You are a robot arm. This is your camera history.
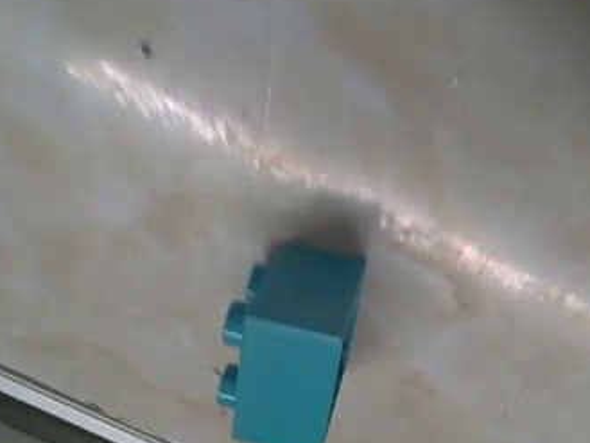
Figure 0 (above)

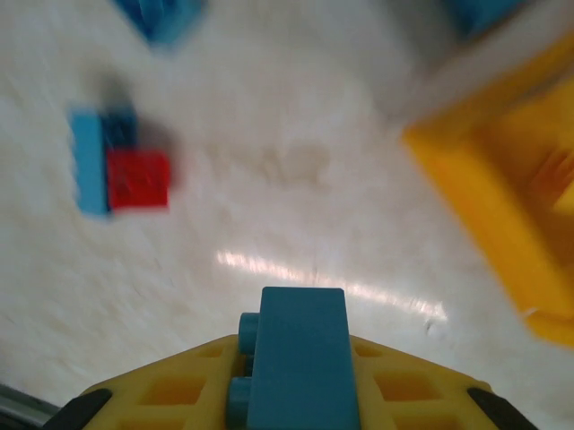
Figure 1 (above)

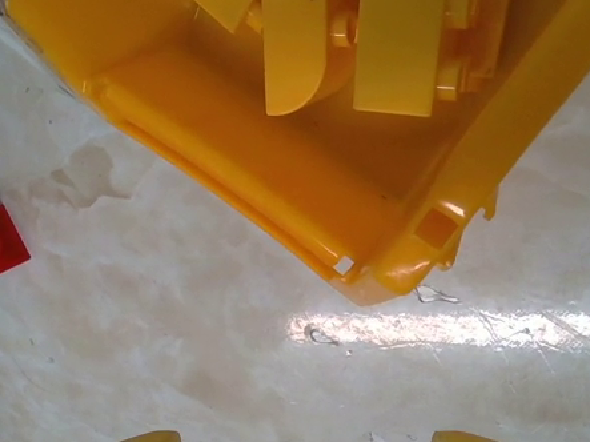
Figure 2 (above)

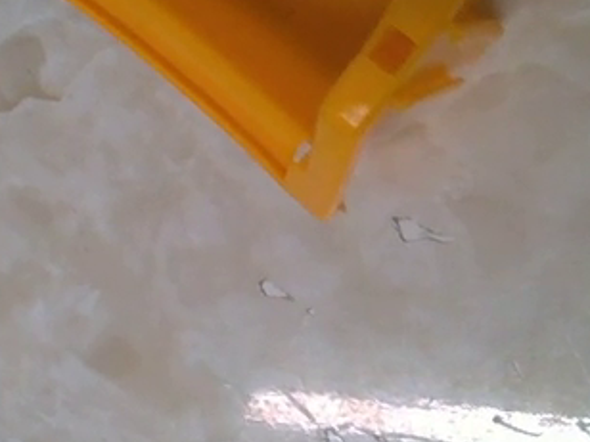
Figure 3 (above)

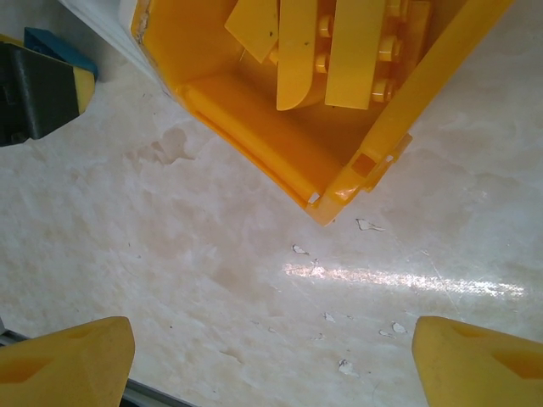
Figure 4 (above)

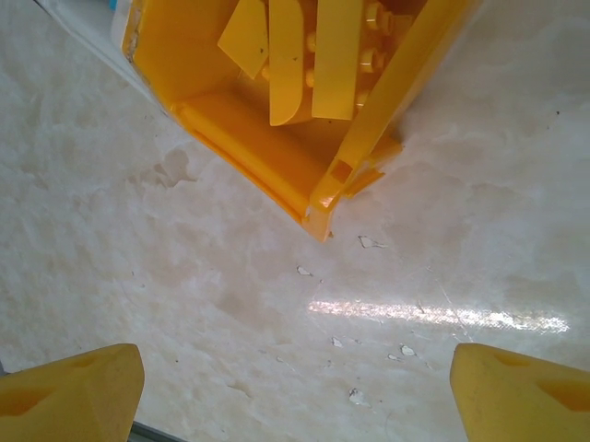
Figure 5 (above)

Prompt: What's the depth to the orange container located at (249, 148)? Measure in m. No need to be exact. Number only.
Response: 0.19

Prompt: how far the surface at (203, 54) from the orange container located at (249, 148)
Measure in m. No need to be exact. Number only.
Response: 0.06

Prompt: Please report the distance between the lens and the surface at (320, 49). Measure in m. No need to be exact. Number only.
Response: 0.15

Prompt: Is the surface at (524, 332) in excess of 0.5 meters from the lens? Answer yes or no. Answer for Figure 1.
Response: no

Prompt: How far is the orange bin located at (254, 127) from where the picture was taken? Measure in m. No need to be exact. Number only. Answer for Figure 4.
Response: 0.18

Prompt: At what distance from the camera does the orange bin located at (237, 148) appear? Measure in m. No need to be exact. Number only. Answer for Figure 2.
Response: 0.16

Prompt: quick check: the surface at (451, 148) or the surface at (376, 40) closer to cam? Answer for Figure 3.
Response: surface at (376, 40)

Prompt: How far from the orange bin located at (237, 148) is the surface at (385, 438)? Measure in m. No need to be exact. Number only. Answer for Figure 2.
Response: 0.14

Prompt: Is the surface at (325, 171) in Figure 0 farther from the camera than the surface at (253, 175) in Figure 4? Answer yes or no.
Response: no

